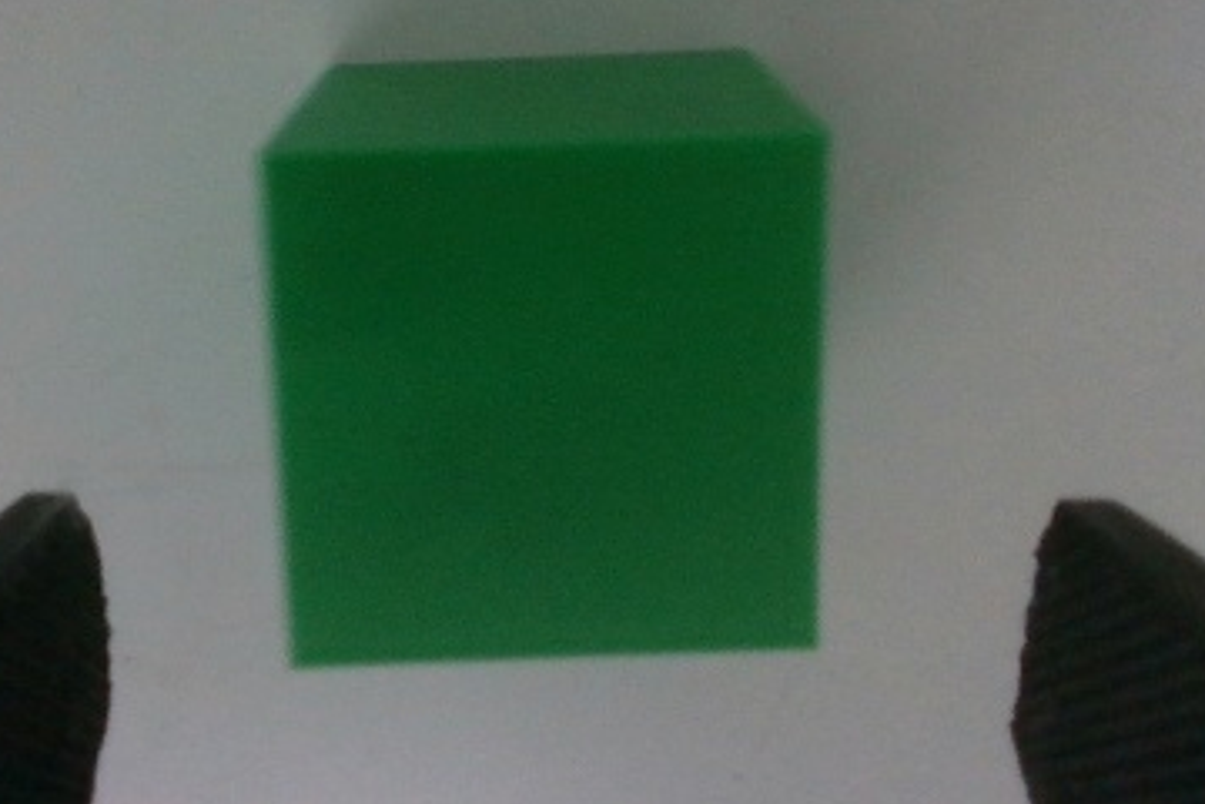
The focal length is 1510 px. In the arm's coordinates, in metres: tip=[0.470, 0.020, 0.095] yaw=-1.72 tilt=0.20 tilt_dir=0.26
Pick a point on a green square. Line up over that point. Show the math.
Green square: pixel (540, 216)
Where the gripper would land: (576, 492)
Error right in the picture ≈ -0.003 m
Error up in the picture ≈ 0.027 m
Picture right, in the arm's axes = (cos(yaw), sin(yaw)) = (cos(-1.72), sin(-1.72)) = (-0.149, -0.989)
Picture up, in the arm's axes = (-sin(yaw), cos(yaw)) = (0.989, -0.149)
Move = error right × picture right + error up × picture up = -0.003 × (-0.149, -0.989) + 0.027 × (0.989, -0.149) = (0.027, -0.001) m
Target = tip + move = (0.470, 0.020) + (0.027, -0.001) = (0.497, 0.019) m
Distance to move = √(0.027² + (-0.001)²) = 0.027 m
Lined up already (within 0.02 m)? 0.027 ≥ 0.02, so no
